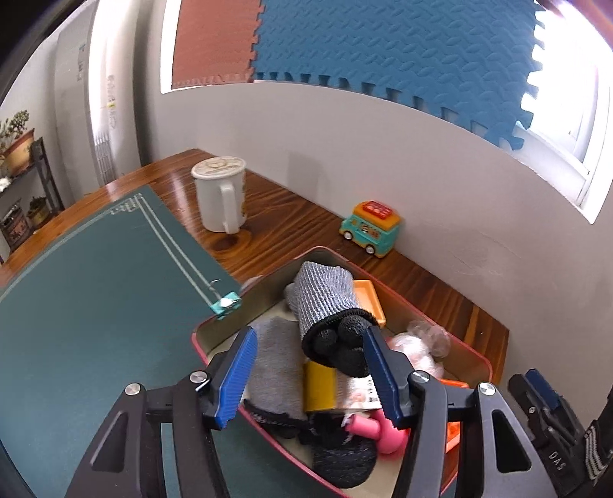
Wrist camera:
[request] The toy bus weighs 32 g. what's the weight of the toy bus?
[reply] The toy bus weighs 32 g.
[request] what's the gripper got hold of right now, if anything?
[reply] nothing that I can see, jaws are open
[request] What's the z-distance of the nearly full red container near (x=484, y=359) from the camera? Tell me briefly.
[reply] I'd say 17.3 cm.
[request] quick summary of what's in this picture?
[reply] A red-rimmed bin of mixed items including grey and black fabric pieces sits on a table, with a mug and a small toy vehicle behind it.
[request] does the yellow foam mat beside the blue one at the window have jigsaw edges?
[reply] The foam mat beside the blue one is reddish-brown, not yellow, and it does have jigsaw edges.
